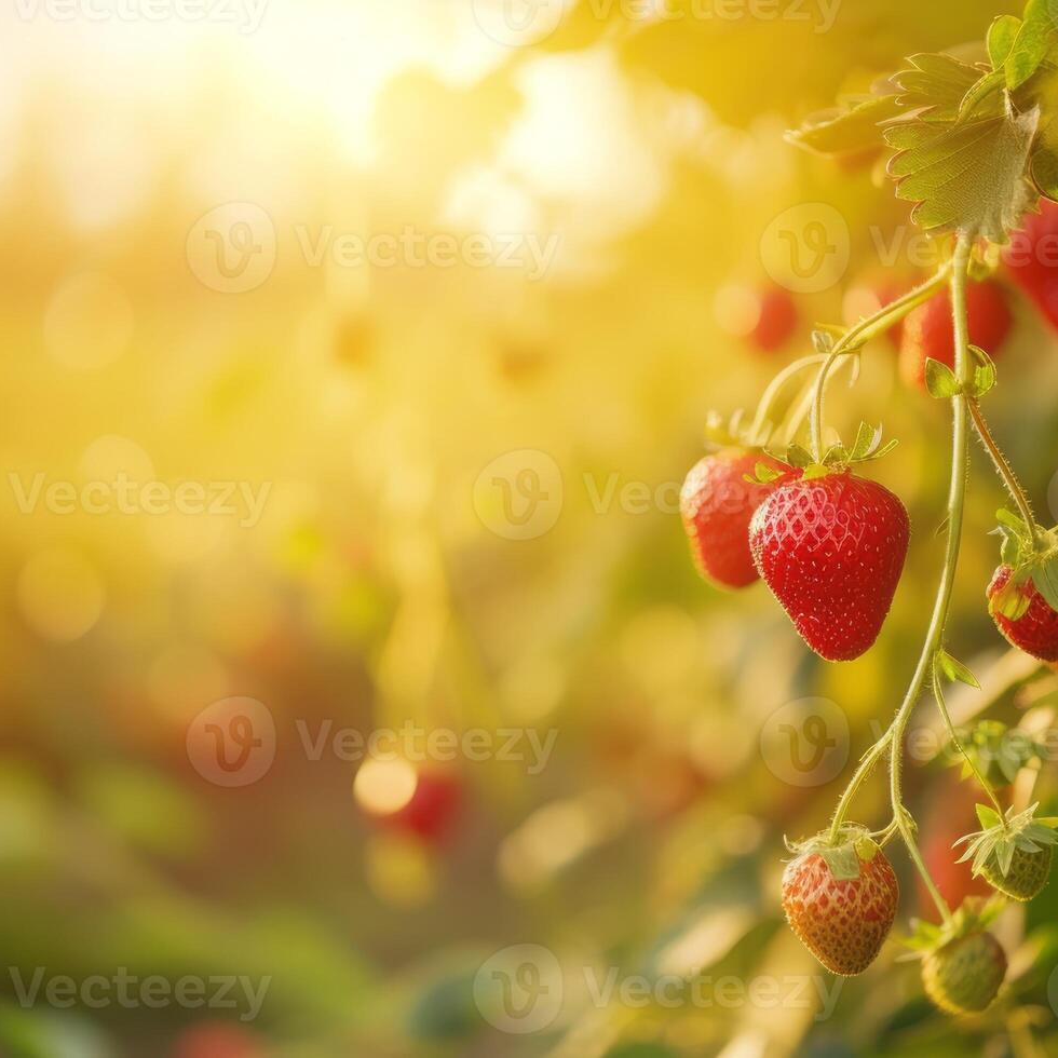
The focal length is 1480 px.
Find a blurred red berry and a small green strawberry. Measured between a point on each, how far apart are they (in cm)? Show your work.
Blurred red berry: pixel (941, 329), depth ≈ 33.7 cm
Small green strawberry: pixel (840, 898), depth ≈ 28.7 cm
Gap in the image plane ≈ 12.2 cm
Depth gap = 33.7 - 28.7 = 5.0 cm
Distance = sqrt(gap in the image plane^2 + depth gap^2) = sqrt(12.2^2 + 5.0^2) = 13.2 cm
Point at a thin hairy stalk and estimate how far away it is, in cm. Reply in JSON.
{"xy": [944, 586], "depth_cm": 24.5}
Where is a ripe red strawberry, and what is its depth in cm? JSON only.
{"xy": [832, 558], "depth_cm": 28.8}
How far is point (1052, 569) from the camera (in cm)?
26.2
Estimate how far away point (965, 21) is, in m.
0.339
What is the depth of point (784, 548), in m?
0.289
